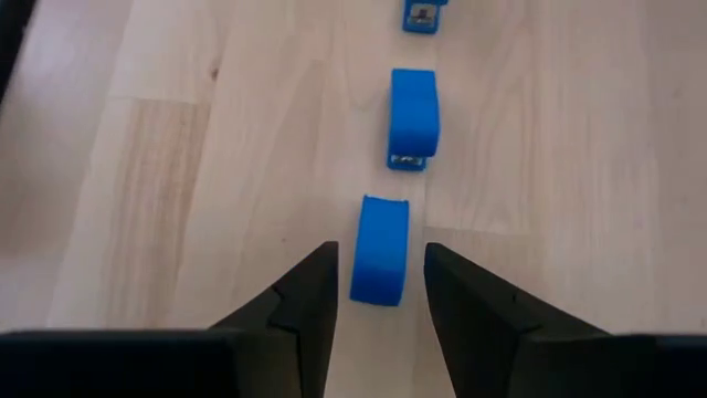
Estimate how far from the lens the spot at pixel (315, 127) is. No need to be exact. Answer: 6 inches.
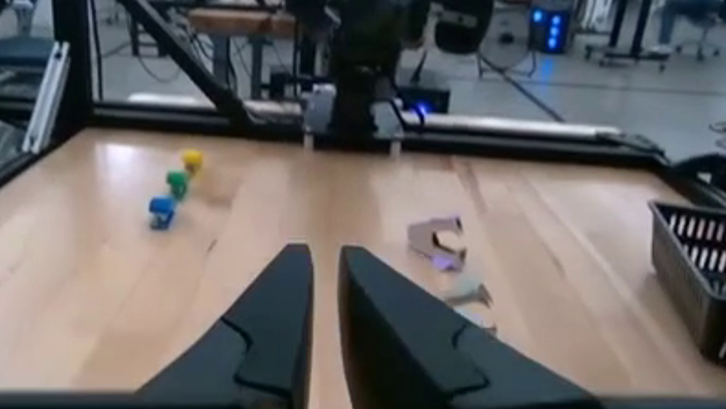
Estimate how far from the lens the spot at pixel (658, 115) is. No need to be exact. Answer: 151 inches.
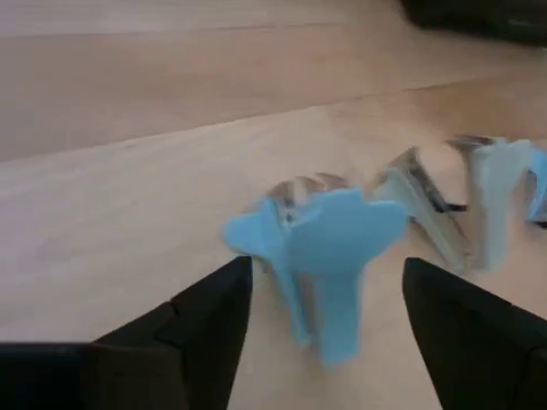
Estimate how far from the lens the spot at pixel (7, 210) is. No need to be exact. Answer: 4 inches.
